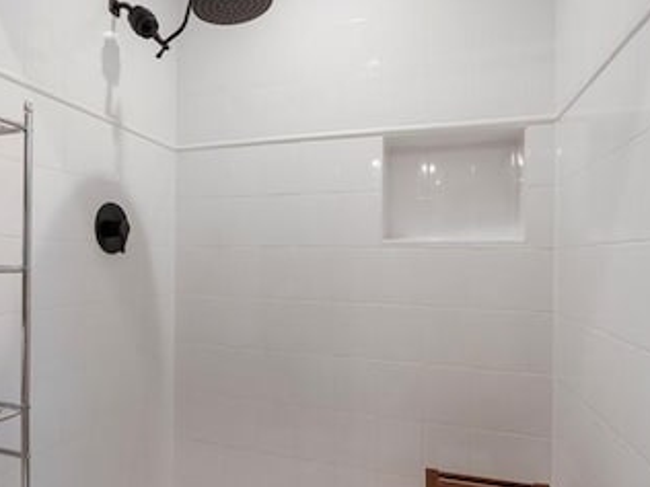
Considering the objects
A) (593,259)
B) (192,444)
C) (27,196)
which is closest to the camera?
(27,196)

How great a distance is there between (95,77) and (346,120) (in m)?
0.85

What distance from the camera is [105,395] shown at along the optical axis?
1384mm

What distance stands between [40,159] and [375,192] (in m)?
1.06

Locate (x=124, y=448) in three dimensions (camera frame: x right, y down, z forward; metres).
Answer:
(-0.70, 0.72, 1.47)

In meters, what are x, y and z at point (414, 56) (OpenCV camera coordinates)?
(0.27, -0.62, 1.69)

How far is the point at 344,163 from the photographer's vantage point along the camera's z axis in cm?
170

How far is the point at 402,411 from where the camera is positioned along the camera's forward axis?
1.61 m

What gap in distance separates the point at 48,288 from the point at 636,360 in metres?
1.36

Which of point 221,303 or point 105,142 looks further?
point 221,303

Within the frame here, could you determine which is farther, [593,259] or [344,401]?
[344,401]

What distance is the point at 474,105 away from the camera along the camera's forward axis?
1.64 metres

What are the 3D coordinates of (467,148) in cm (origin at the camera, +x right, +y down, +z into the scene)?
(47, -32, 174)

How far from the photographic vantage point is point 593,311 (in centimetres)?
120

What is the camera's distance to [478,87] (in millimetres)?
1640

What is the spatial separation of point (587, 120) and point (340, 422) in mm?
1165

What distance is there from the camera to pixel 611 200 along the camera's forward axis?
110 centimetres

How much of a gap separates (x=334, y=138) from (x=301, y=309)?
24.6 inches

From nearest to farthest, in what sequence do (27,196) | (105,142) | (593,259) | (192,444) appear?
(27,196), (593,259), (105,142), (192,444)

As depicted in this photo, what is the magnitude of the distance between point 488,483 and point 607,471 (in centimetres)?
41

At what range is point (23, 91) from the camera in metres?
1.13

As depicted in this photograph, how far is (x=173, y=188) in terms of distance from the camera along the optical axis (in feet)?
5.99
